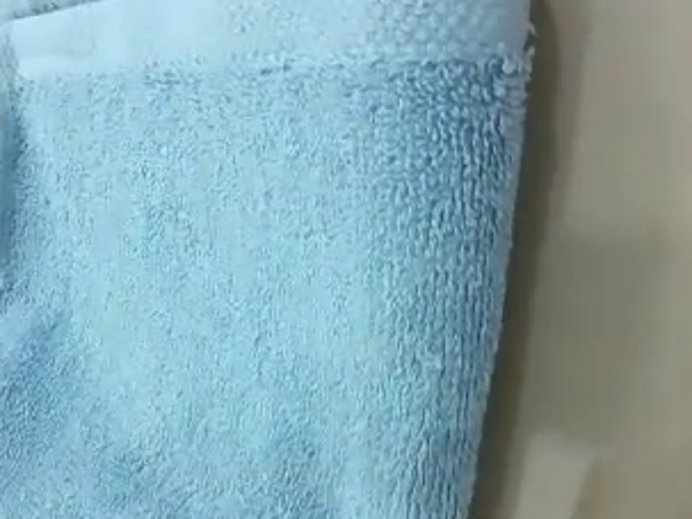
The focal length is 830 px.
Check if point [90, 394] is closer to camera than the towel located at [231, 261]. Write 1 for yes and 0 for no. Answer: 0
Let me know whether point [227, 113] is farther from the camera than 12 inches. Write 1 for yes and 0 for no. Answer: 0
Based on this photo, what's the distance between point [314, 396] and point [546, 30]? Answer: 3 inches
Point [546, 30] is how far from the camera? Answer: 6 inches
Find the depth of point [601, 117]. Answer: 6 inches
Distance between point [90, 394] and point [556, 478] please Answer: 5 inches
